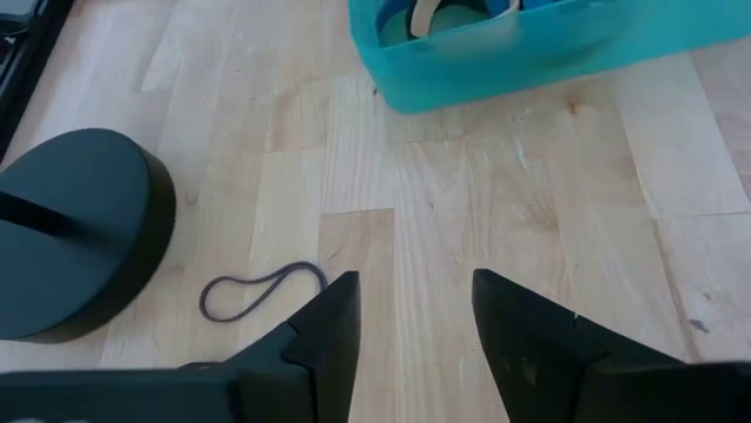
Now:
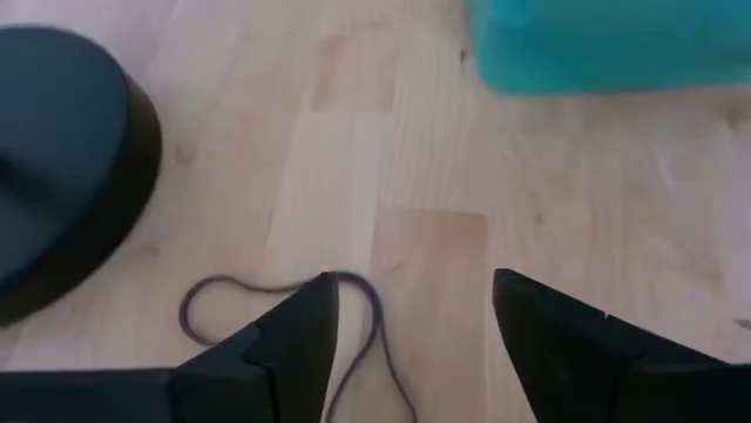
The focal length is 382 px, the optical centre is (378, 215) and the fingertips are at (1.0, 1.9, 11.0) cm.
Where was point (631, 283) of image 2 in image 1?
[495, 241]
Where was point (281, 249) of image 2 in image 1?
[260, 253]
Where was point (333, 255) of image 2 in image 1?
[294, 252]
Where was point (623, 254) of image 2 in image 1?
[489, 221]
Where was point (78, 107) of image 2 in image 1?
[117, 183]
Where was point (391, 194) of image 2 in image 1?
[329, 204]
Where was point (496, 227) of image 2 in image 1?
[401, 215]
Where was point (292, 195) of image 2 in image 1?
[264, 215]
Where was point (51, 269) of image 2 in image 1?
[117, 289]
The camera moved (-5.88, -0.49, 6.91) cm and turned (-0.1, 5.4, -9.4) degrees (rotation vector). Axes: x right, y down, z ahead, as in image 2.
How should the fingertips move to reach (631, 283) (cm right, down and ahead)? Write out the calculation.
Match in image 1: (495, 241)
Lens distortion: small
Corrected for the turn = (495, 241) rotated by (0.1, -5.4, 9.4) degrees = (451, 255)
Parallax in x = 451 - 631 = -180 px
Pixels from centre = 451 - 378 = 73 px
Depth = (focal length · move right - pixels from centre · move ahead) / parallax = (382 · (-5.88) - 73 · 6.91) / (-180) = (-2246.16 - 504.43) / (-180) = -2750.59 / (-180) = 15.3 cm
Right of the camera ≈ 10.3 cm
Down from the camera ≈ 2.8 cm
Offset = (right, down, depth) - fingertips = (10.3, 2.8, 15.3) - (1.0, 1.9, 11.0) = (9.3, 0.9, 4.3) cm
Between the fingers? no
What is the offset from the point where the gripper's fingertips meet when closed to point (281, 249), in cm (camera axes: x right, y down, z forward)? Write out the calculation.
Match in image 1: (260, 253)
Lens distortion: small
Corrected for the turn = (260, 253) rotated by (0.1, -5.4, 9.4) degrees = (215, 230)
Parallax in x = 215 - 281 = -66 px
Pixels from centre = 215 - 378 = -163 px
Depth = (focal length · move right - pixels from centre · move ahead) / parallax = (382 · (-5.88) - (-163) · 6.91) / (-66) = (-2246.16 - (-1126.33)) / (-66) = -1119.83 / (-66) = 17.0 cm
Right of the camera = (x - centre x) · depth / focal length = (281 - 378) · 17.0 / 382 = -4.3 cm
Down from the camera = (y - centre y) · depth / focal length = (249 - 215) · 17.0 / 382 = 1.5 cm
Offset = (right, down, depth) - fingertips = (-4.3, 1.5, 17.0) - (1.0, 1.9, 11.0) = (-5.3, -0.4, 6.0) cm
Between the fingers? no
